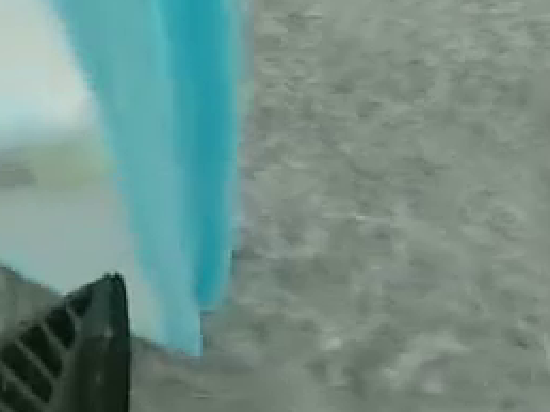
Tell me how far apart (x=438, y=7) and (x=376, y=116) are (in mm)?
44

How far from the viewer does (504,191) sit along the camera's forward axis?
11.23 inches

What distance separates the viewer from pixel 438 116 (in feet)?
0.960

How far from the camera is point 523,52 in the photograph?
0.993ft

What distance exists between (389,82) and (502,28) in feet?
0.136

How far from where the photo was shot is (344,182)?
28.3 cm

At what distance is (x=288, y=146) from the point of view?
0.287 metres

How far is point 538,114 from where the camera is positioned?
0.295 m

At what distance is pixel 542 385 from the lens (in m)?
0.265

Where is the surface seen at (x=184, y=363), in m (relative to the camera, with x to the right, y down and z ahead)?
(-0.025, 0.043, 0.261)

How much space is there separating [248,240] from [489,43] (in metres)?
0.100

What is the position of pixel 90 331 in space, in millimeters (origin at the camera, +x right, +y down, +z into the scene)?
(-23, 16, 122)

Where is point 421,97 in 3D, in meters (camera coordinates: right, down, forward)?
(0.044, -0.033, 0.295)

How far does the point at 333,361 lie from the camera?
264 mm

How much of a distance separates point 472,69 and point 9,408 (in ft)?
0.737

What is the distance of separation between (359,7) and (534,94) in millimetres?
60

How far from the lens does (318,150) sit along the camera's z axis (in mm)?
286
